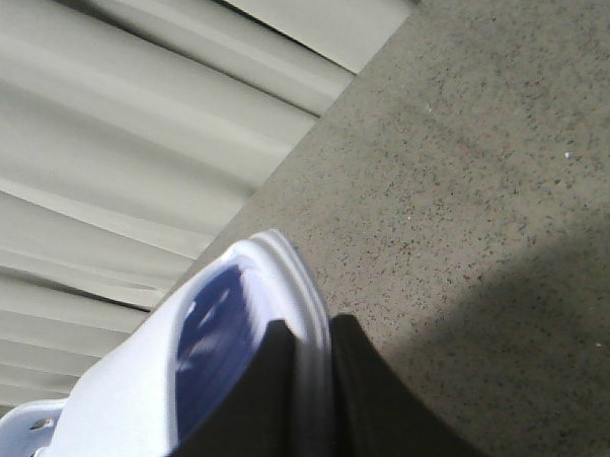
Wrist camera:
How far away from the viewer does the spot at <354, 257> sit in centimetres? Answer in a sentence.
From the viewpoint of this photo, the spot at <354, 257> is 43.8 centimetres away.
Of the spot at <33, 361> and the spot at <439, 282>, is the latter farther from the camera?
no
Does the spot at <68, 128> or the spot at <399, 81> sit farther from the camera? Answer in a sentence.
Of the spot at <68, 128> and the spot at <399, 81>, the one farther from the camera is the spot at <68, 128>.
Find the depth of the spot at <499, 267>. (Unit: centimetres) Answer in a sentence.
In this image, the depth of the spot at <499, 267> is roughly 30.0 centimetres.
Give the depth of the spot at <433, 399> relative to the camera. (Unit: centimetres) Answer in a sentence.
From the viewpoint of this photo, the spot at <433, 399> is 31.0 centimetres away.
